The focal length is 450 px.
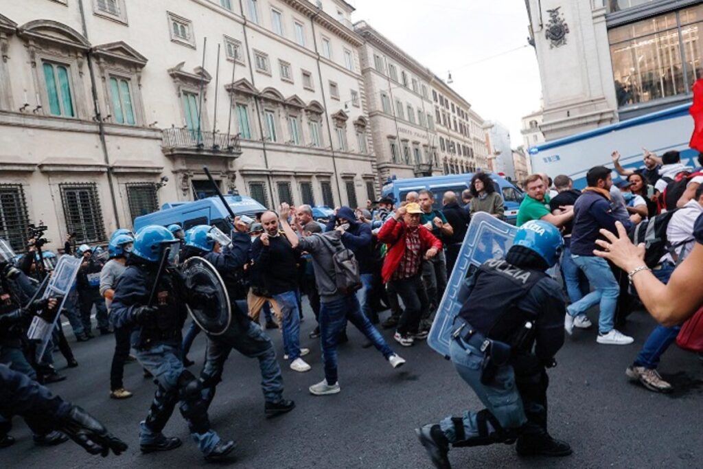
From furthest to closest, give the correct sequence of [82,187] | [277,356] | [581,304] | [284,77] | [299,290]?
[284,77], [82,187], [299,290], [277,356], [581,304]

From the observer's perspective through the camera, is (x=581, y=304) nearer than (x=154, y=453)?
No

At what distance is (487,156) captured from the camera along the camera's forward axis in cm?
7862

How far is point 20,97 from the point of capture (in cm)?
1383

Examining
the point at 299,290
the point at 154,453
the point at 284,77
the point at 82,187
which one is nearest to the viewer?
the point at 154,453

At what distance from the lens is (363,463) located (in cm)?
313

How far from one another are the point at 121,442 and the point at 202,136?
1810cm

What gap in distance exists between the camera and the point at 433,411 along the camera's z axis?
377cm

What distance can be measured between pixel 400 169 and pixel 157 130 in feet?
75.8

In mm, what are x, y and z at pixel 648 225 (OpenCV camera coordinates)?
(2529, -76, 3867)

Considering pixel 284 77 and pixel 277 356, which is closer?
pixel 277 356

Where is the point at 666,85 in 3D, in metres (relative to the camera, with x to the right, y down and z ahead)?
(11.05, -5.22, 15.91)

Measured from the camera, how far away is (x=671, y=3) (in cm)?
1506

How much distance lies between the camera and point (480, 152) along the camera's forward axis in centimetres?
7288

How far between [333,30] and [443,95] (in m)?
25.3

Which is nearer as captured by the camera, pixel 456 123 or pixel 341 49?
pixel 341 49

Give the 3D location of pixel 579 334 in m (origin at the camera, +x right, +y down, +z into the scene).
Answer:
(2.60, 1.13, 5.17)

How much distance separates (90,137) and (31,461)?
46.6 feet

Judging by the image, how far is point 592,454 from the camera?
2873 mm

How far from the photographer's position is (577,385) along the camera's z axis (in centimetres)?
393

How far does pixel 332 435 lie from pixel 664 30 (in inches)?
718

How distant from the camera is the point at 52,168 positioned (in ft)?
46.4

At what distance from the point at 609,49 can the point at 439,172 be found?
2994 centimetres
